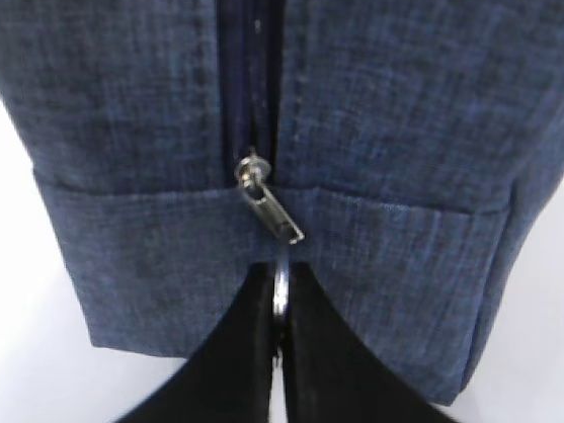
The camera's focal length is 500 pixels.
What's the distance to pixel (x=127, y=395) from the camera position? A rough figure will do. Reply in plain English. The depth is 7 inches.
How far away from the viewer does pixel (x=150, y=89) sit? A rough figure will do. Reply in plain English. 4 inches.
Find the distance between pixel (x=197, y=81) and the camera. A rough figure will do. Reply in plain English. 3 inches, roughly.
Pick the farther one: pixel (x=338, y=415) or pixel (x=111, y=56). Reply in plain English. Pixel (x=111, y=56) is further away.
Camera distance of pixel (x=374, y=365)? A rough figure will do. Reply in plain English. Close to 3 inches.
